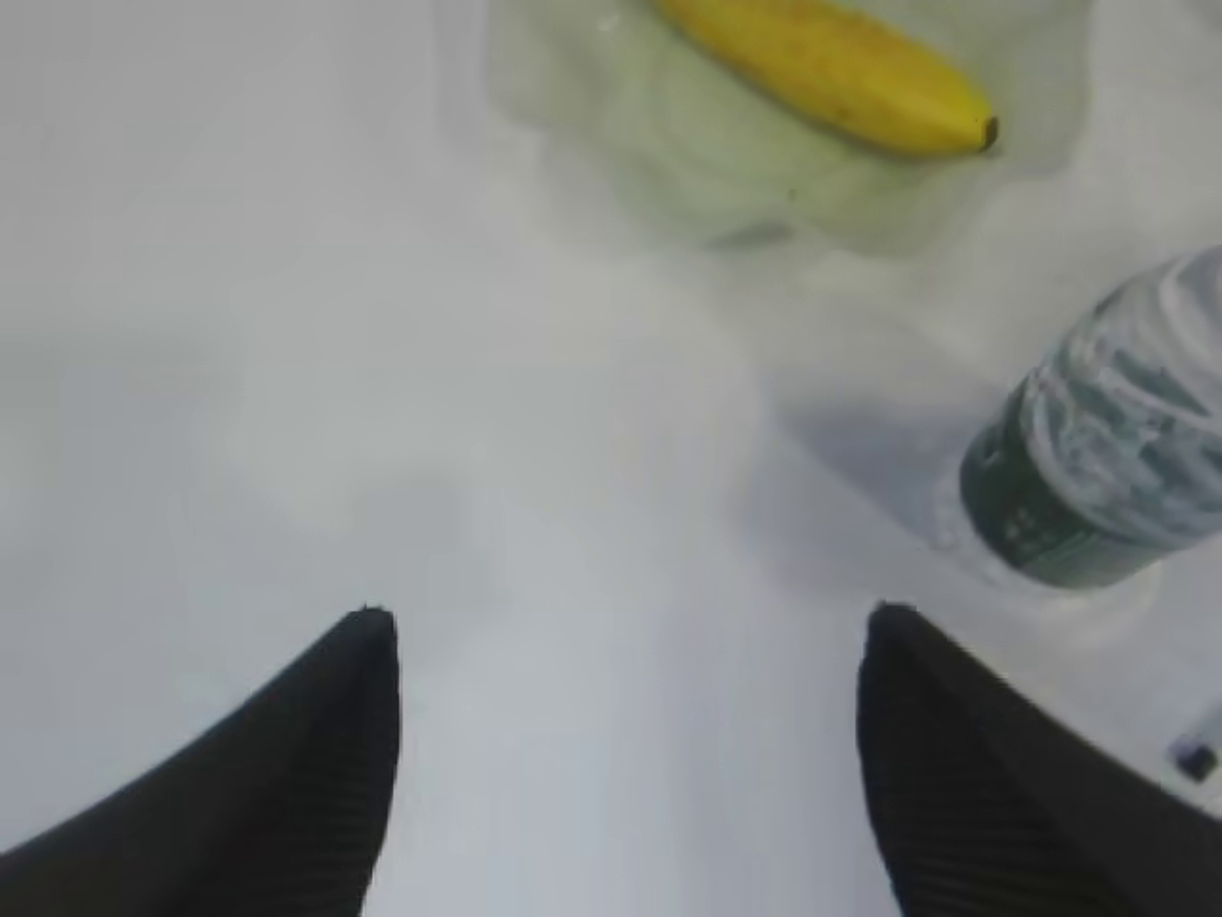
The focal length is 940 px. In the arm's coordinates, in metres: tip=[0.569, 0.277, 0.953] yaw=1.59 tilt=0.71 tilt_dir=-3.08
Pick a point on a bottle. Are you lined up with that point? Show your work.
Bottle: at (1093, 478)
Spot straight below the gripper: (641, 727)
Error right in the picture: about 0.105 m
Error up in the picture: about 0.053 m
Picture right, in the arm's axes = (cos(yaw), sin(yaw)) = (cos(1.59), sin(1.59)) = (-0.019, 1.000)
Picture up, in the arm's axes = (-sin(yaw), cos(yaw)) = (-1.000, -0.019)
Move = error right * picture right + error up * picture up = 0.105 * (-0.019, 1.000) + 0.053 * (-1.000, -0.019) = (-0.055, 0.104) m
Target = tip + move = (0.569, 0.277) + (-0.055, 0.104) = (0.514, 0.381) m
Distance to move = sqrt((-0.055)^2 + 0.104^2) = 0.118 m
Lined up (within 0.02 m)? 0.118 >= 0.02, so no
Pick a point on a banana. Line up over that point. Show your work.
Banana: at (837, 65)
Spot straight below the gripper: (641, 727)
Error right in the picture: about 0.070 m
Error up in the picture: about 0.227 m
Picture right, in the arm's axes = (cos(yaw), sin(yaw)) = (cos(1.59), sin(1.59)) = (-0.019, 1.000)
Picture up, in the arm's axes = (-sin(yaw), cos(yaw)) = (-1.000, -0.019)
Move = error right * picture right + error up * picture up = 0.070 * (-0.019, 1.000) + 0.227 * (-1.000, -0.019) = (-0.228, 0.066) m
Target = tip + move = (0.569, 0.277) + (-0.228, 0.066) = (0.341, 0.343) m
Distance to move = sqrt((-0.228)^2 + 0.066^2) = 0.237 m
Lined up before the move (within 0.02 m)? 0.237 >= 0.02, so no
